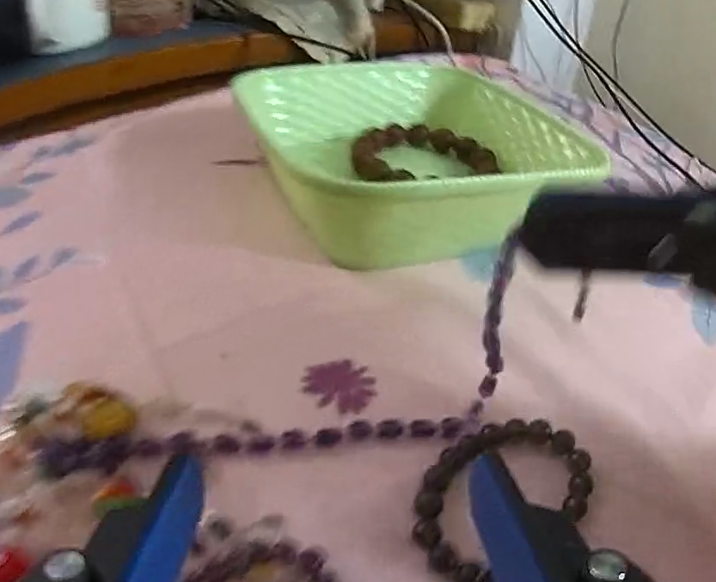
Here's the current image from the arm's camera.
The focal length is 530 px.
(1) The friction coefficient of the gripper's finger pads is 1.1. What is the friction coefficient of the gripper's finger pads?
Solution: 1.1
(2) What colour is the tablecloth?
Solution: Pink
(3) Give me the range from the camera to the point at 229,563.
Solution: 13.3 cm
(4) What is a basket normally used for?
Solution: It is used for holding or storing things.
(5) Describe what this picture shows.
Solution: A gripper's blue-sided fingers are over a flower-patterned cloth with beaded strings and bracelets on it, while another dark gripper-like object holds up a strand of purple beads near a plastic container.
